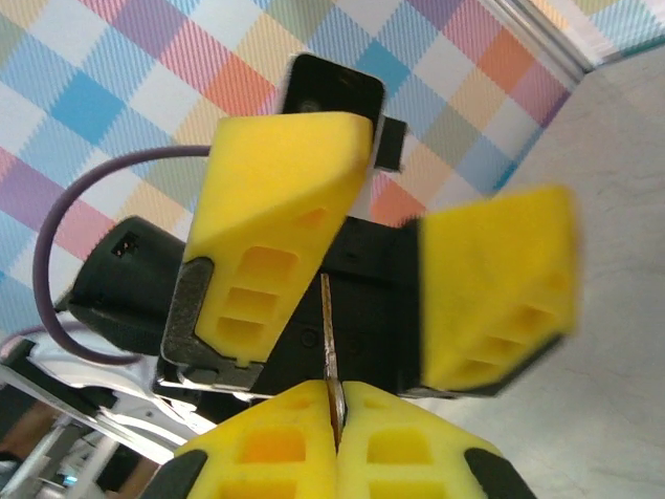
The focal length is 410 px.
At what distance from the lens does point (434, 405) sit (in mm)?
538

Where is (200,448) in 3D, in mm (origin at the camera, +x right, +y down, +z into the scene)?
(-21, 32, 65)

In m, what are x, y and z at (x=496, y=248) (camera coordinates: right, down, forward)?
(0.041, 0.000, 0.104)

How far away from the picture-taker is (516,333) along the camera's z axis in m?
0.10

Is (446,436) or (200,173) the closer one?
(446,436)

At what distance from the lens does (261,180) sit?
0.233ft

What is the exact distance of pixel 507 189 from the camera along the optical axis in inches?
28.40

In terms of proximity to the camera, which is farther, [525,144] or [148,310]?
[525,144]

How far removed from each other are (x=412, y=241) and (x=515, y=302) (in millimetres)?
57

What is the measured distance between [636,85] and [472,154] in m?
0.26

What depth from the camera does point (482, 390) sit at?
120 mm

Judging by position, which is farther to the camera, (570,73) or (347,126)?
(570,73)

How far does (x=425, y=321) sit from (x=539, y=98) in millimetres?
818

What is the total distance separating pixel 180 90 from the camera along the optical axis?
68.1 centimetres

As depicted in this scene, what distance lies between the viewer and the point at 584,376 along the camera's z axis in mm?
384

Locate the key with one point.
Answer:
(328, 322)

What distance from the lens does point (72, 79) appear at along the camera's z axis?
0.65 m
